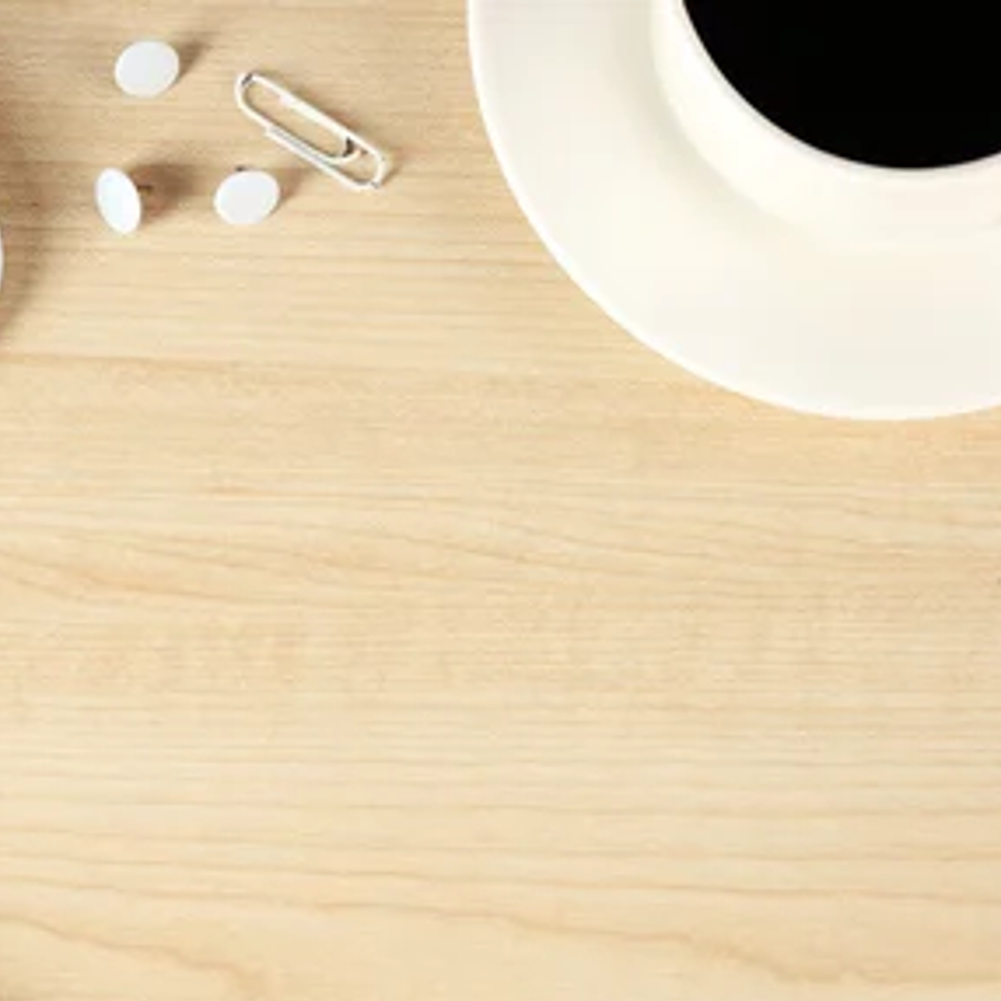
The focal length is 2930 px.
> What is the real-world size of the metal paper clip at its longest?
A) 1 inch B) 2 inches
A)
